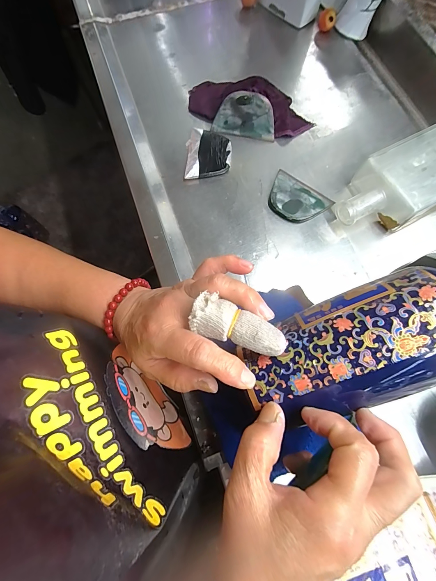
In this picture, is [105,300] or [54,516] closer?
[54,516]

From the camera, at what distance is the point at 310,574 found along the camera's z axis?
0.133m

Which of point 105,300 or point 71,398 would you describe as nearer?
point 71,398

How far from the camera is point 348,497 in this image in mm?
139

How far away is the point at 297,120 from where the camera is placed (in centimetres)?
40.2

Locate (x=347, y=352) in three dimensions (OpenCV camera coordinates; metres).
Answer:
(0.085, 0.041, 0.182)

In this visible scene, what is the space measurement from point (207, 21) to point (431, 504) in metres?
0.729

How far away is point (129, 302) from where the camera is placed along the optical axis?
0.249 metres

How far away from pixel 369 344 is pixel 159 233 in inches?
10.23

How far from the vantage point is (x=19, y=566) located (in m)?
0.093

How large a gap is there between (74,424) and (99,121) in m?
1.426

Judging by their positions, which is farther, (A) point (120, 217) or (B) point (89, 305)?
(A) point (120, 217)

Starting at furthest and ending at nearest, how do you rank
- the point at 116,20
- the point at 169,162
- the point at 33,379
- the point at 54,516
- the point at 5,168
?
the point at 5,168 > the point at 116,20 > the point at 169,162 > the point at 33,379 > the point at 54,516

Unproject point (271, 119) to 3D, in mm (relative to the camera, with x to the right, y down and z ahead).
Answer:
(75, -239, 387)

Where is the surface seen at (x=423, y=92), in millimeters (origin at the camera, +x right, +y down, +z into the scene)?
(321, -309, 431)

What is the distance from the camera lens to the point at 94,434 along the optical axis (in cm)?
19.1

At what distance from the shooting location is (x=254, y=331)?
184 mm

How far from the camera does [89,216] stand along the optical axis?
104.8 cm

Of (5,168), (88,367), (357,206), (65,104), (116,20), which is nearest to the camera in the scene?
(88,367)

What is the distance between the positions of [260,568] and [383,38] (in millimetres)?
725

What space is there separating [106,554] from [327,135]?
0.500 m

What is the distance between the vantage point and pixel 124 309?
0.806ft

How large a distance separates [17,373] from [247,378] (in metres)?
0.143
